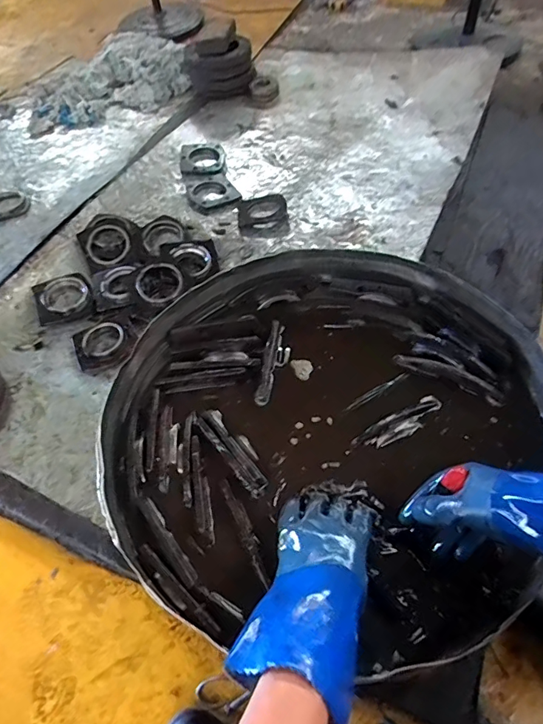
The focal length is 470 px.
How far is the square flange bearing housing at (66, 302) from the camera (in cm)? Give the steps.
Endpoints: (35, 306), (92, 292)
True span ≈ 15.8 cm
Span in pixels = √((92 - 35)² + (306 - 292)²) = 59 px
Distance from the camera = focal length × true span / span in pixels = 470 × 15.8 / 59 = 125.9 cm
